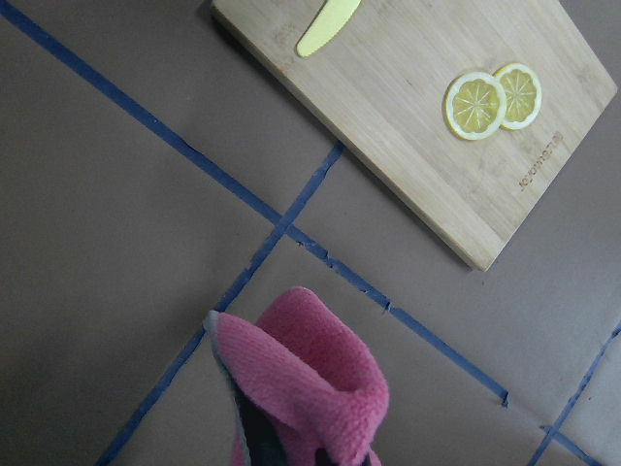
Input: Does the surface at 399,119 appear deeper in the image than the surface at 487,443?
Output: no
